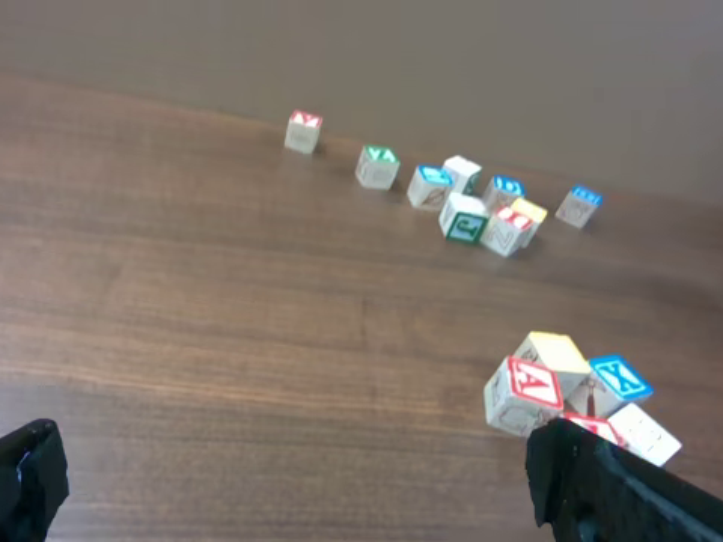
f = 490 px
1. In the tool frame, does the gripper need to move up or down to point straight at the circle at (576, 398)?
down
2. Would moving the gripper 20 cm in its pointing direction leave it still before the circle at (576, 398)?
nope
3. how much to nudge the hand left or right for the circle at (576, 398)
right by 16.2 cm
